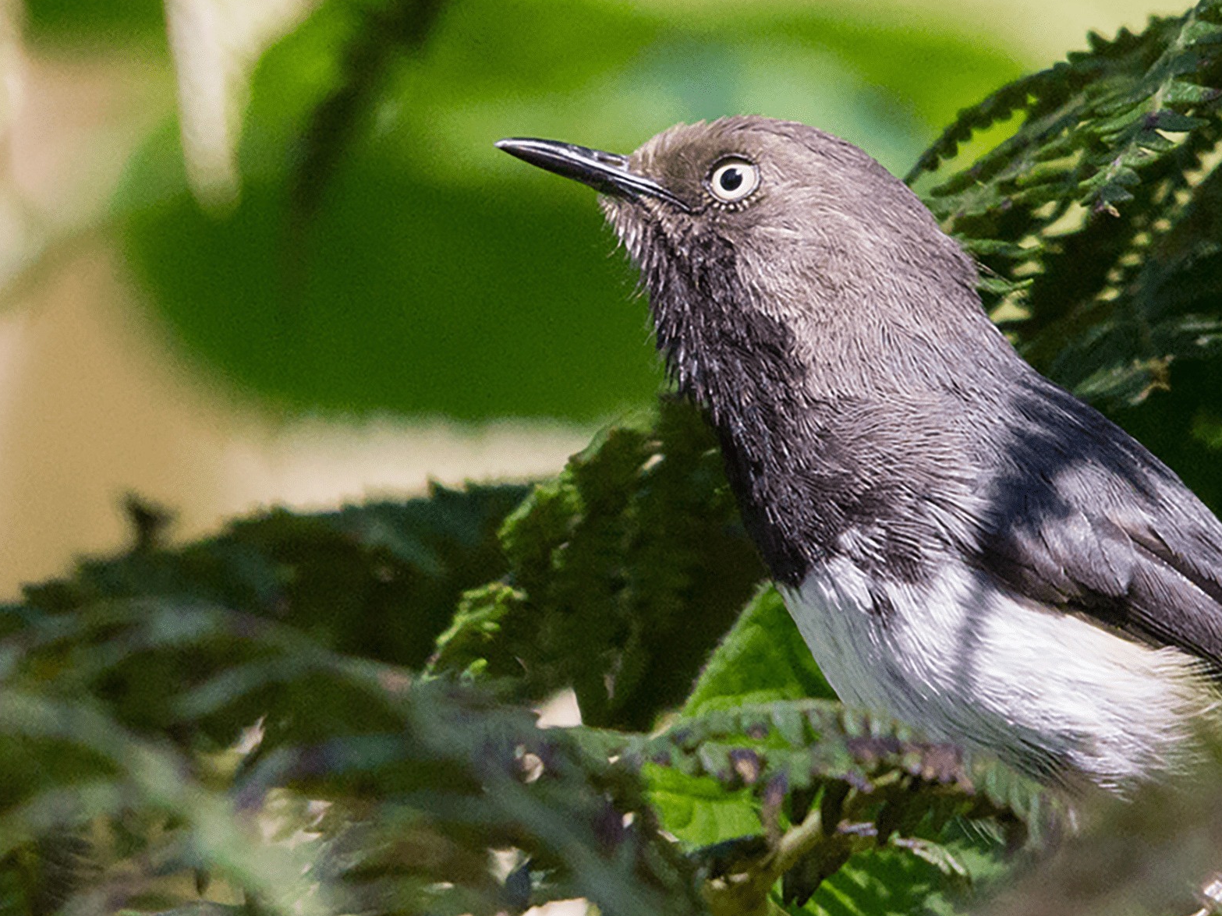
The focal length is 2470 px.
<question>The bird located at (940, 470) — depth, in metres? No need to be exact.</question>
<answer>0.17 m</answer>
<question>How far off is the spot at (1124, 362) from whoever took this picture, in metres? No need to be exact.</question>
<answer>0.17 m</answer>
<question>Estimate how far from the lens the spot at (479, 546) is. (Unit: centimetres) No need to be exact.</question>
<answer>19 cm</answer>
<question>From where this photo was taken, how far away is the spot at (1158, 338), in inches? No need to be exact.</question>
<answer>7 in</answer>
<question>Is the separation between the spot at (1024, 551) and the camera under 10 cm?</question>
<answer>no</answer>
